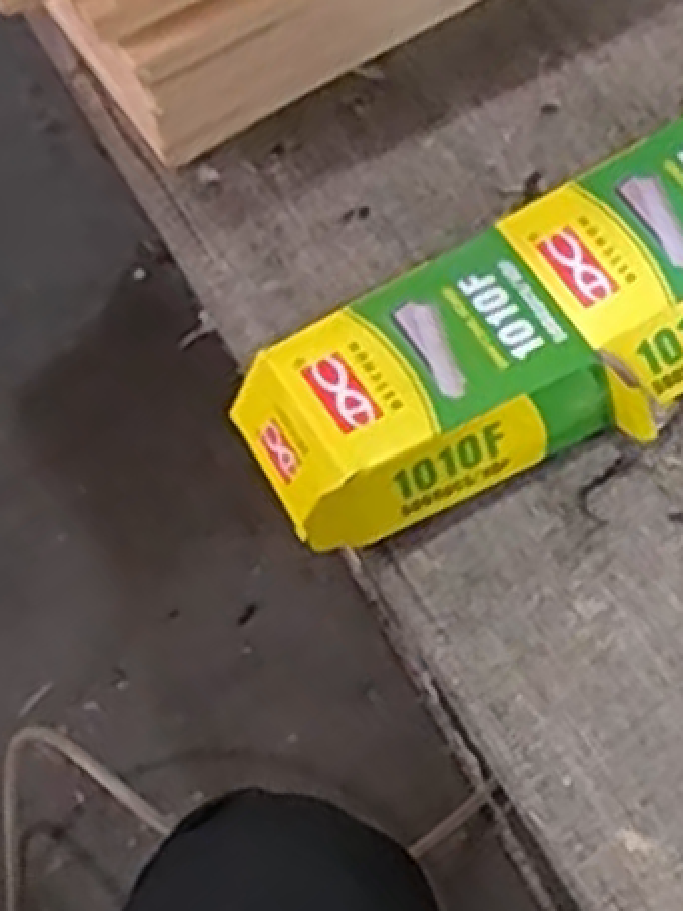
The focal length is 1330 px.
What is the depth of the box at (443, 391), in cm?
51.6
